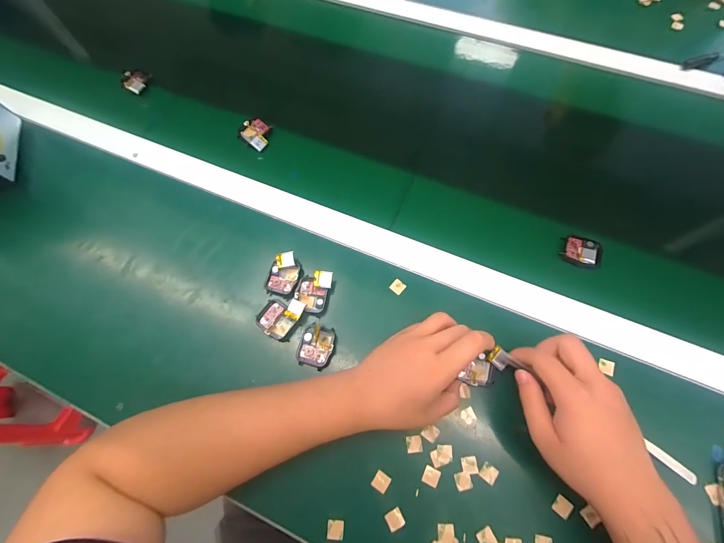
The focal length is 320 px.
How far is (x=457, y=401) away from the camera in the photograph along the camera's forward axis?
322 millimetres

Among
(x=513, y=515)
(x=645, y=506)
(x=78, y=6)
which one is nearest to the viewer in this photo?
(x=645, y=506)

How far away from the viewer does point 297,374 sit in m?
0.376

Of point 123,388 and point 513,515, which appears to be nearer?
point 513,515

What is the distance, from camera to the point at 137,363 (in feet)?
1.234

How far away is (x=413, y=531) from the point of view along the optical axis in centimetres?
30.9

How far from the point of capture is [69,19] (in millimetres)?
1063

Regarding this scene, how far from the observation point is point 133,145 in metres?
0.497

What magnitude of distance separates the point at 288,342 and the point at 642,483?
33.8 cm

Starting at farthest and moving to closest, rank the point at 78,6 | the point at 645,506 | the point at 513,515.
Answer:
1. the point at 78,6
2. the point at 513,515
3. the point at 645,506

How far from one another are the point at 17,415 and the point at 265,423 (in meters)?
1.544

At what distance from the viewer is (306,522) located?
0.316 meters

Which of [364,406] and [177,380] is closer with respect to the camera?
[364,406]

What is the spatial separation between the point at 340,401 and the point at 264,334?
126 mm

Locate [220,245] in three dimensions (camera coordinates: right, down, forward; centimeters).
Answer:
(-19.2, -3.5, 43.2)

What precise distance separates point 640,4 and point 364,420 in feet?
2.791

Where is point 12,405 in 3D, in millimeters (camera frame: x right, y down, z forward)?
(-1271, 487, 1161)

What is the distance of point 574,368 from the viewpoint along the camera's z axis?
279mm

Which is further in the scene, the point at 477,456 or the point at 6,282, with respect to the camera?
the point at 6,282

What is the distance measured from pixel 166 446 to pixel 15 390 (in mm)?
1435

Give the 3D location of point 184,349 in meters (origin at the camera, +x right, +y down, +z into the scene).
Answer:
(-0.213, 0.093, 0.382)

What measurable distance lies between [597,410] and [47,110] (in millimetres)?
810

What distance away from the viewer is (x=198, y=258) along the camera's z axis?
425 mm
